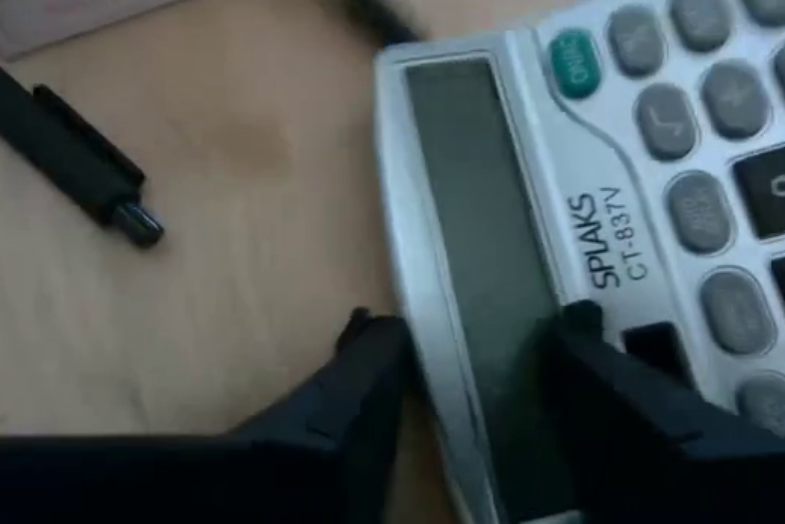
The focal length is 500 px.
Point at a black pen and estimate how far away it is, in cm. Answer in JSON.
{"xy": [59, 146], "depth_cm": 9.5}
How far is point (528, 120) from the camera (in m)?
0.101
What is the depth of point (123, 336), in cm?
9.3
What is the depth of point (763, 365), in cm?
8.5
